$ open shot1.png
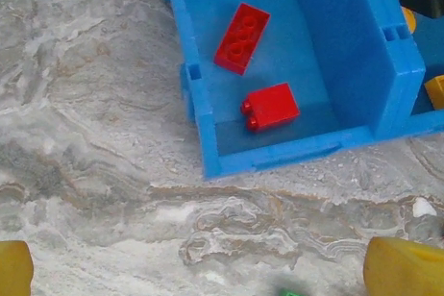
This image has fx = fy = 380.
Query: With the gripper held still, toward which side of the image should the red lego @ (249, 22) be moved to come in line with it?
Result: left
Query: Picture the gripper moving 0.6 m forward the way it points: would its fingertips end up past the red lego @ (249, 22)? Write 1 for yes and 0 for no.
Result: 1
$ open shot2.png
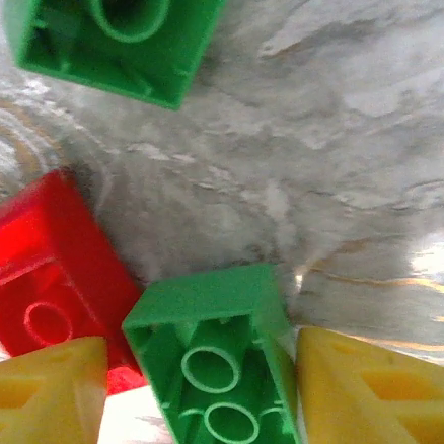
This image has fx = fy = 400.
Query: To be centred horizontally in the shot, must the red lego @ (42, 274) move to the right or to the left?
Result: right
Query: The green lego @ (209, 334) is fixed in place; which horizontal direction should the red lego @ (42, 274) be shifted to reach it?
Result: right
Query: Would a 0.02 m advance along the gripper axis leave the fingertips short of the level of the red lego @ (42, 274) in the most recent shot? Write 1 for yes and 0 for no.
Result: 0
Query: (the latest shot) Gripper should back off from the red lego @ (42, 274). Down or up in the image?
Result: down
